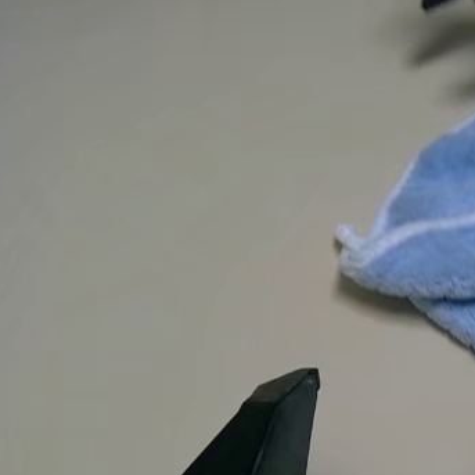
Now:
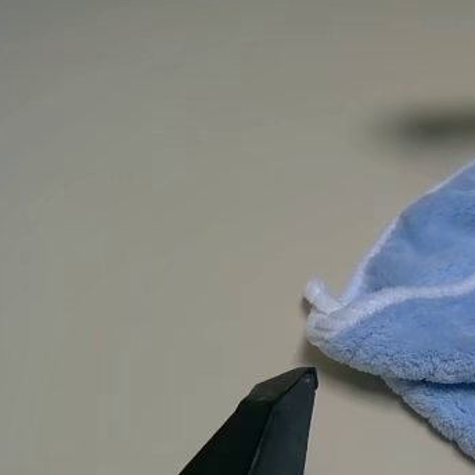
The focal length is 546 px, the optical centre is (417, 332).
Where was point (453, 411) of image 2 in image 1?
[469, 322]
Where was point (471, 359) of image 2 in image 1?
out of view
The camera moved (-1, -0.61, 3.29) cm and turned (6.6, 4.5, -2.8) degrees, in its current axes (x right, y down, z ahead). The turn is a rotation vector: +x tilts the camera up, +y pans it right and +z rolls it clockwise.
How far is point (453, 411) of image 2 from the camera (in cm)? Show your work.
Match in image 1: (469, 322)
Lens distortion: small
Without the rotation = (469, 322) rotated by (-6.6, -4.5, 2.8) degrees = (425, 386)
Disparity in x = 425 - 453 = -28 px
Pixels from centre = 425 - 417 = 8 px
Depth = (focal length · move right - pixels from centre · move ahead) / disparity = (546 · (-1) - 8 · 3.29) / (-28) = (-546 - 26.32) / (-28) = -572.32 / (-28) = 20.4 cm
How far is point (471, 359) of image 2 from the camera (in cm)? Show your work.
Match in image 1: out of view, so can't triangulate
Estimated depth ≈ 19.5 cm
